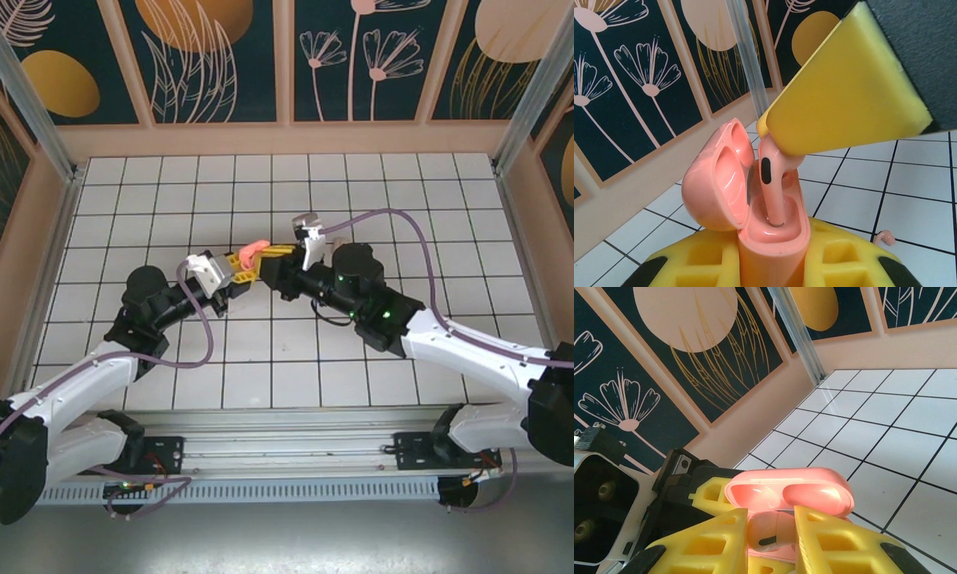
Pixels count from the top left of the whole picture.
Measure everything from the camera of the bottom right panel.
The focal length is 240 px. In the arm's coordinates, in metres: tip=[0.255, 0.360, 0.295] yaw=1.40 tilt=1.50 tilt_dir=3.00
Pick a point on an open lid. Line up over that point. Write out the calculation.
Open lid: pixel (789, 493)
Where the gripper would land: (770, 520)
Offset right in the image ≈ 0.008 m
Offset up in the image ≈ 0.013 m
Image right, in the arm's axes = (cos(yaw), sin(yaw)) = (cos(1.40), sin(1.40)) = (0.170, 0.985)
Image up, in the arm's axes = (-sin(yaw), cos(yaw)) = (-0.985, 0.170)
Move = offset right · image right + offset up · image up = 0.008 · (0.170, 0.985) + 0.013 · (-0.985, 0.170) = (-0.011, 0.010) m
Goal = tip + move = (0.255, 0.360) + (-0.011, 0.010) = (0.244, 0.370) m
Distance to move = √((-0.011)² + 0.010²) = 0.015 m
Already lined up (within 0.02 m)? 0.015 < 0.02, so yes
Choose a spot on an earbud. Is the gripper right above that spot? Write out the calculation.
Earbud: pixel (774, 533)
Where the gripper would land: (770, 520)
Offset right in the image ≈ 0.002 m
Offset up in the image ≈ -0.007 m
Image right, in the arm's axes = (cos(yaw), sin(yaw)) = (cos(1.40), sin(1.40)) = (0.170, 0.985)
Image up, in the arm's axes = (-sin(yaw), cos(yaw)) = (-0.985, 0.170)
Move = offset right · image right + offset up · image up = 0.002 · (0.170, 0.985) + (-0.007) · (-0.985, 0.170) = (0.007, 0.001) m
Goal = tip + move = (0.255, 0.360) + (0.007, 0.001) = (0.262, 0.361) m
Distance to move = √(0.007² + 0.001²) = 0.007 m
Lined up (within 0.02 m)? 0.007 < 0.02, so yes
